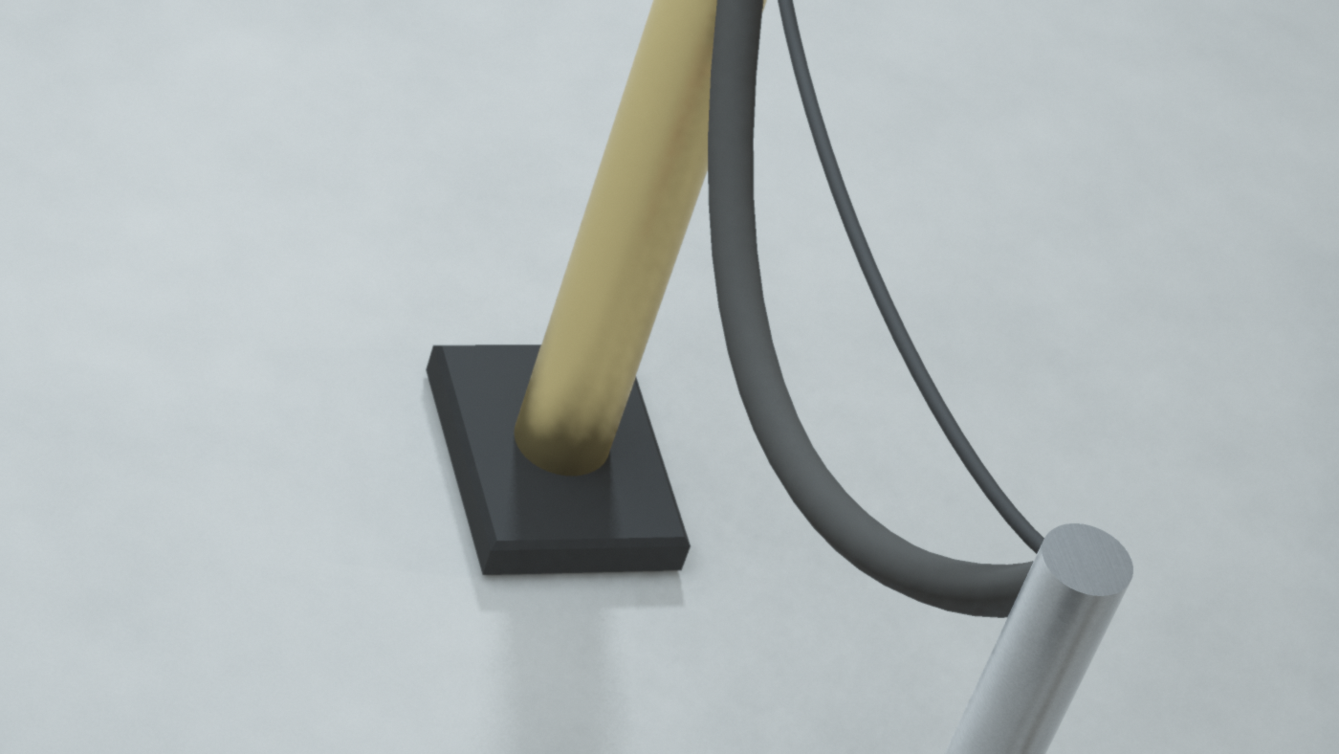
Camera distance of point 791,11?
about 1075 mm
Find the distance between point 1261,310 and the camera.
about 1395 mm
Camera-to-point 662,473 range?
about 1251 mm
Report the depth value at point 406,714.
about 1181 mm
How far away from the viewer does point 625,303 sit?
about 1190 mm
How far is point 1088,672 from me, looking through this camera?
about 1259 mm
What depth does the camera see point 704,113 at?
about 1141 mm
How far is point 704,113 from point 1088,672?
about 231 mm
